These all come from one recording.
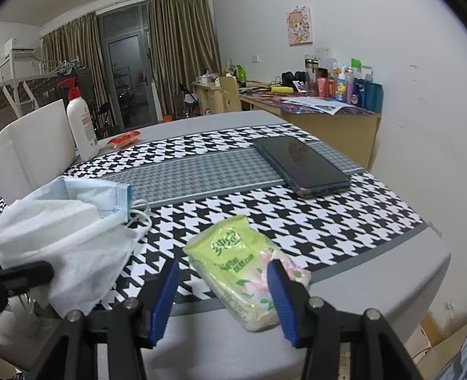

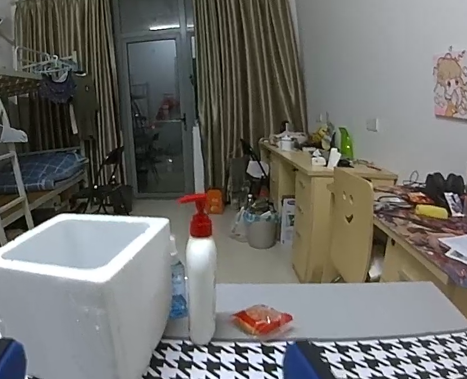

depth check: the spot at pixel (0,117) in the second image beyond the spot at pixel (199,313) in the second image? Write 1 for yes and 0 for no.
1

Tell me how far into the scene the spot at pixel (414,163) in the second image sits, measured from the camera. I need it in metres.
1.713 meters

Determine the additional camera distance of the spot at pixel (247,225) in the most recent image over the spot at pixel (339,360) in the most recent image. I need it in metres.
2.287 meters

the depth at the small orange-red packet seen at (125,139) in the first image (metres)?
0.389 meters

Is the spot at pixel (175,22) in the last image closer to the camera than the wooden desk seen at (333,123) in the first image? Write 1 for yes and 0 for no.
0

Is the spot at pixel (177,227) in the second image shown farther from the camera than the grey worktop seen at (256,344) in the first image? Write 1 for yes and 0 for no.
1

